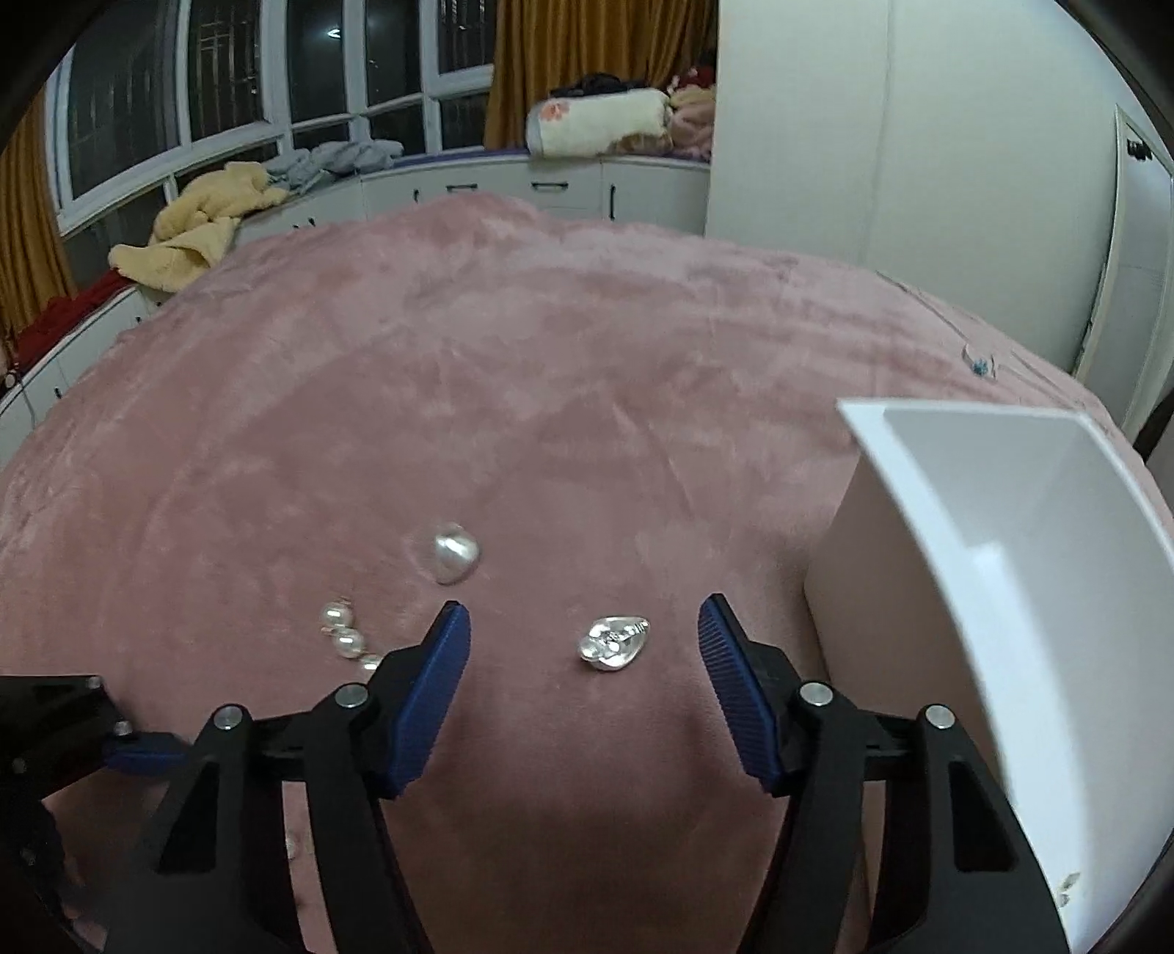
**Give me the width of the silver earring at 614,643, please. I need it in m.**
About 0.020 meters

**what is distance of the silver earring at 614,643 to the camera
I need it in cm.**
About 15.6 centimeters

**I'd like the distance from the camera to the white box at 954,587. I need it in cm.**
About 7.6 centimeters

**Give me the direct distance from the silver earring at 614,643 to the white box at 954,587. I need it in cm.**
About 11.4 centimeters

